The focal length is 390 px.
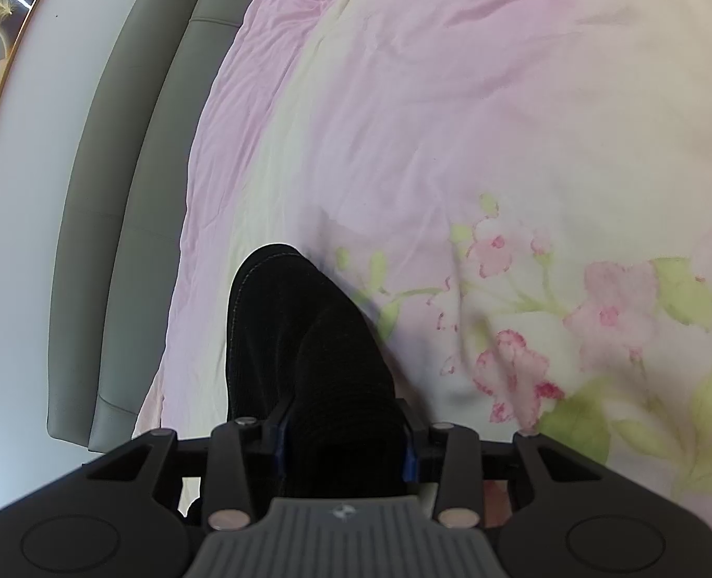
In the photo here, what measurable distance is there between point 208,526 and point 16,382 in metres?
1.82

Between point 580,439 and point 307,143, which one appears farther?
point 307,143

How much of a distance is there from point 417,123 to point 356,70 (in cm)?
14.0

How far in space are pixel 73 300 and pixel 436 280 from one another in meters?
1.36

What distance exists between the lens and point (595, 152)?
113mm

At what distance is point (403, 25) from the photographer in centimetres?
25.4

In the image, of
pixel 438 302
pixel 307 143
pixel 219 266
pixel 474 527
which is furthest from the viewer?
pixel 219 266

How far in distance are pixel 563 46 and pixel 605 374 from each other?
0.448ft

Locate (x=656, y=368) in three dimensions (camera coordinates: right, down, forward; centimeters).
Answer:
(8.1, 2.0, 8.1)

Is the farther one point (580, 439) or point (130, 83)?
point (130, 83)

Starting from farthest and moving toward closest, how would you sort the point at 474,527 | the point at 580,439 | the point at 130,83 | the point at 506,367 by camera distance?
the point at 130,83 > the point at 506,367 > the point at 580,439 > the point at 474,527

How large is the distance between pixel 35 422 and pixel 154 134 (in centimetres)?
136.2

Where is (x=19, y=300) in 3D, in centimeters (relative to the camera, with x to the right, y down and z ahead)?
(-128.1, 1.9, 108.2)

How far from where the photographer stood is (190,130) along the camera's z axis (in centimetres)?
99.6

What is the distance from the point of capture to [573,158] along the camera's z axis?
0.398 feet

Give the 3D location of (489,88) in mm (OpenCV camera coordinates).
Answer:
(65, -99, 167)

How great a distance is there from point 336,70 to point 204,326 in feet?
1.48

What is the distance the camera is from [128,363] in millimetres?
1175

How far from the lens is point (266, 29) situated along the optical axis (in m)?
0.64

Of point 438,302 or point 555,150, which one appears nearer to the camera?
point 555,150

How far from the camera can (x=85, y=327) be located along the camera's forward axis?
1.13 metres

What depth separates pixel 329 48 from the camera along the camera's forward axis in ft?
1.26

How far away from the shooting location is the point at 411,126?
8.47 inches
